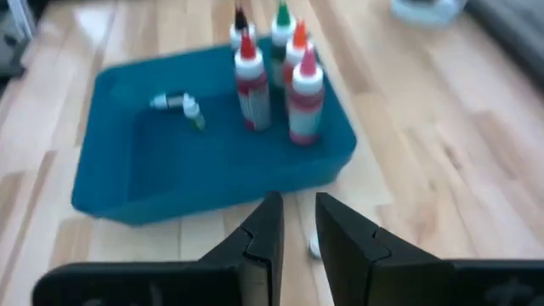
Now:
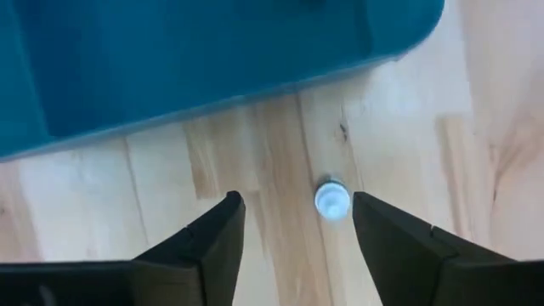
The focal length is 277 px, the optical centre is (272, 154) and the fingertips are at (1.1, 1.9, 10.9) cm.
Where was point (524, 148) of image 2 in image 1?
[427, 224]
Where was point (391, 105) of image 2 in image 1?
[349, 200]
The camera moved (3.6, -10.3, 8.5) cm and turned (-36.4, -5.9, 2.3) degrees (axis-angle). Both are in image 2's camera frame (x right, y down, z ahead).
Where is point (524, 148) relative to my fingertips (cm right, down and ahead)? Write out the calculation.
In image 1: (427, 224)
Lens distortion: small
Corrected for the turn = (427, 224) rotated by (36.4, 5.9, -2.3) degrees = (477, 31)
Parallax in y = 31 - 148 = -117 px
Pixels from centre = 31 - 154 = -123 px
Depth = (focal length * move down - pixels from centre * move ahead) / parallax = (277 * (-10.3) - (-123) * 8.5) / (-117) = (-2853.1 - (-1045.5)) / (-117) = -1807.6 / (-117) = 15.4 cm
Right of the camera ~ 14.2 cm
Down from the camera ~ -0.3 cm
Offset = (right, down, depth) - fingertips = (14.2, -0.3, 15.4) - (1.1, 1.9, 10.9) = (13.1, -2.2, 4.5) cm
Between the fingers? no
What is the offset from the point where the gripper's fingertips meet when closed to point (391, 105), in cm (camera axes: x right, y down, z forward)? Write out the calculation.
In image 1: (349, 200)
Lens distortion: small
Corrected for the turn = (349, 200) rotated by (36.4, 5.9, -2.3) degrees = (391, 6)
Parallax in y = 6 - 105 = -99 px
Pixels from centre = 6 - 154 = -148 px
Depth = (focal length * move down - pixels from centre * move ahead) / parallax = (277 * (-10.3) - (-148) * 8.5) / (-99) = (-2853.1 - (-1258)) / (-99) = -1595.1 / (-99) = 16.1 cm
Right of the camera = (x - centre x) * depth / focal length = (391 - 272) * 16.1 / 277 = 6.9 cm
Down from the camera = (y - centre y) * depth / focal length = (105 - 154) * 16.1 / 277 = -2.8 cm
Offset = (right, down, depth) - fingertips = (6.9, -2.8, 16.1) - (1.1, 1.9, 10.9) = (5.8, -4.7, 5.2) cm
Between the fingers? no
